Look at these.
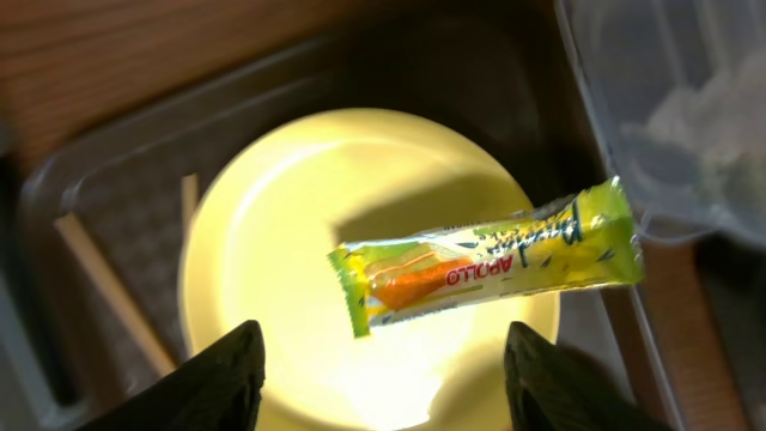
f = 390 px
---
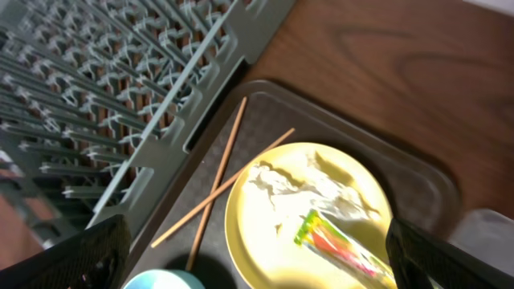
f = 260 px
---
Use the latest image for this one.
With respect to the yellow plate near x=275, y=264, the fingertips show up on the left side of the frame.
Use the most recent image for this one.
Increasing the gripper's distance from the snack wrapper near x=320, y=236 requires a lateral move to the left.
